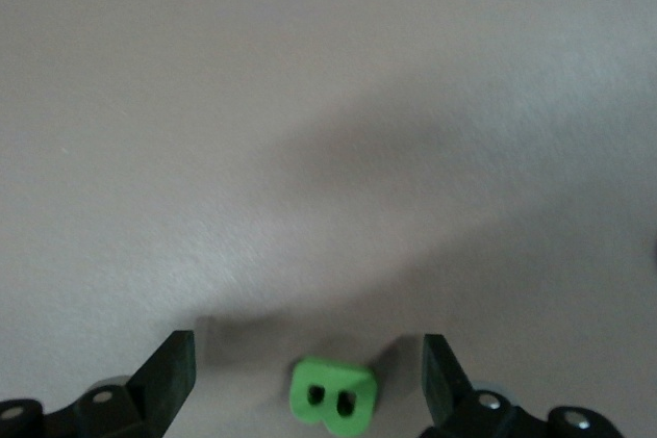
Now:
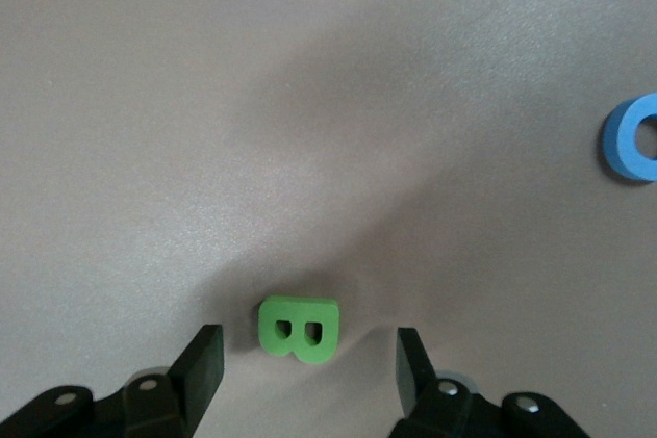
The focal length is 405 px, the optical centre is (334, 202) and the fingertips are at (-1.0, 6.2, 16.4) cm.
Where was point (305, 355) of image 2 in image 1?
[336, 426]
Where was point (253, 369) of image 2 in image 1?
[275, 429]
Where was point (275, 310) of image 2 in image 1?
[309, 373]
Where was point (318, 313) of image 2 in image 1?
[352, 381]
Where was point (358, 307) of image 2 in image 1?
[395, 378]
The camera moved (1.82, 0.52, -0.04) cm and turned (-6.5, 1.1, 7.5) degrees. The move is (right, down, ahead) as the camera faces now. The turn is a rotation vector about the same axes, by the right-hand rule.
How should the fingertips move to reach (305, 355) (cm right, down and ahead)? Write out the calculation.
Same point in image 1: (336, 426)
Lens distortion: small
With the camera's turn undone = (336, 426) rotated by (6.5, -1.1, -7.5) degrees = (353, 368)
Shift in x = 353 - 305 = 48 px
Pixels from centre = 353 - 334 = 19 px
Depth = (focal length * move right - pixels from centre * move ahead) / shift = (405 * 1.82 - 19 * (-0.04)) / 48 = (737.1 - (-0.76)) / 48 = 737.86 / 48 = 15.4 cm
Right of the camera = (x - centre x) * depth / focal length = (305 - 334) * 15.4 / 405 = -1.1 cm
Down from the camera = (y - centre y) * depth / focal length = (355 - 202) * 15.4 / 405 = 5.8 cm
From the fingertips = (right, down, depth) - fingertips = (-1.1, 5.8, 15.4) - (-1.0, 6.2, 16.4) = (-0.1, -0.4, -1.0) cm
Between the fingers? yes
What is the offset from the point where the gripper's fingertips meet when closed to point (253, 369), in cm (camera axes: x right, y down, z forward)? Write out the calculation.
Same point in image 1: (275, 429)
Lens distortion: small
With the camera's turn undone = (275, 429) rotated by (6.5, -1.1, -7.5) degrees = (296, 378)
Shift in x = 296 - 253 = 43 px
Pixels from centre = 296 - 334 = -38 px
Depth = (focal length * move right - pixels from centre * move ahead) / shift = (405 * 1.82 - (-38) * (-0.04)) / 43 = (737.1 - 1.52) / 43 = 735.58 / 43 = 17.1 cm
Right of the camera = (x - centre x) * depth / focal length = (253 - 334) * 17.1 / 405 = -3.4 cm
Down from the camera = (y - centre y) * depth / focal length = (369 - 202) * 17.1 / 405 = 7.1 cm
From the fingertips = (right, down, depth) - fingertips = (-3.4, 7.1, 17.1) - (-1.0, 6.2, 16.4) = (-2.4, 0.9, 0.7) cm
Between the fingers? maybe
